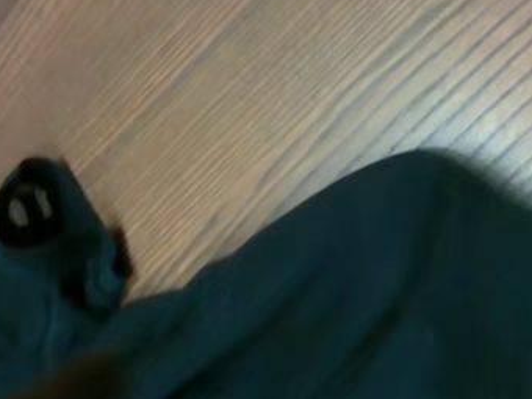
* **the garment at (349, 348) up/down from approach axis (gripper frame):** Down 10.6 cm.
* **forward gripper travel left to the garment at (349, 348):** 12.4 cm.
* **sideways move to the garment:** Right 1.0 cm.
